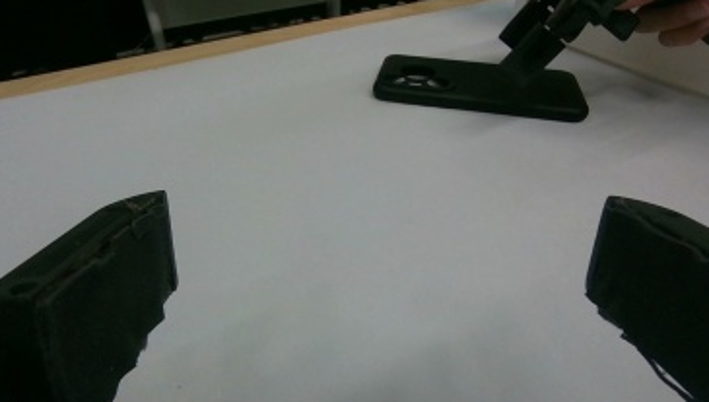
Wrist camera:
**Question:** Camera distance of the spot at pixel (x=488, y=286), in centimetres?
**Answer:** About 20 cm.

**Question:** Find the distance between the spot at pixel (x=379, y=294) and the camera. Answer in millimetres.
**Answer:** 197 mm.

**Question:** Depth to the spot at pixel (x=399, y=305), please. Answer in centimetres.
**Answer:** About 19 cm.

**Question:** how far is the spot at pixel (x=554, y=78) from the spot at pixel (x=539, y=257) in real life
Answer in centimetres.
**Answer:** roughly 21 cm

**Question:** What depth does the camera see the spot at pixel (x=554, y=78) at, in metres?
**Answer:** Around 0.36 m.

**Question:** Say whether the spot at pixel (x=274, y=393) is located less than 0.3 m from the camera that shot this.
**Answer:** Yep.

